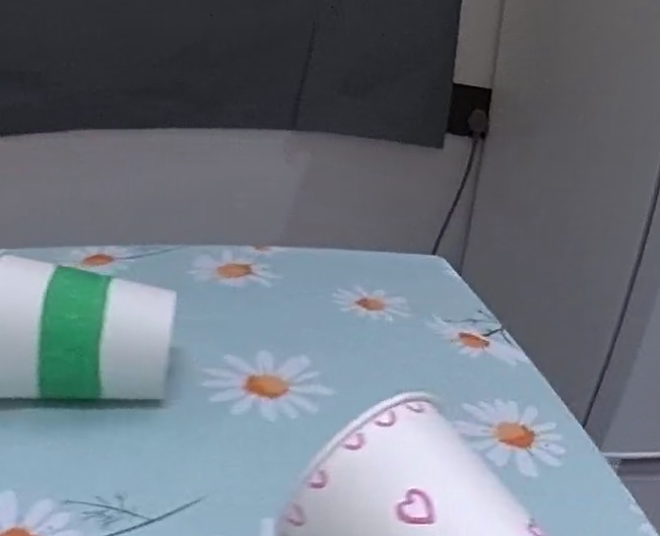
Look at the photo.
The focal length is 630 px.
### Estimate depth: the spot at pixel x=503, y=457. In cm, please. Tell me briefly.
The depth is 29.0 cm.

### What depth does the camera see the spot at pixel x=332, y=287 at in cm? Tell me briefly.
Estimated at 45.3 cm.

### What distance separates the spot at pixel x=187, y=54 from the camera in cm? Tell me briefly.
Maybe 90.4 cm.

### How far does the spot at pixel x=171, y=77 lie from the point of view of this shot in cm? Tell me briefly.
The camera is 91.3 cm from the spot at pixel x=171, y=77.

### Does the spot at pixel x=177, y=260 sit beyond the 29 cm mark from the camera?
Yes.

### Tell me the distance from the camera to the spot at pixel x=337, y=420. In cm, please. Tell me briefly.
Roughly 30.0 cm.

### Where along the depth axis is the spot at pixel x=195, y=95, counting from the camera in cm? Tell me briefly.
Close to 93.2 cm.

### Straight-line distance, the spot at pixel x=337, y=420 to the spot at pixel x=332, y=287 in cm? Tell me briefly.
Around 16.4 cm.

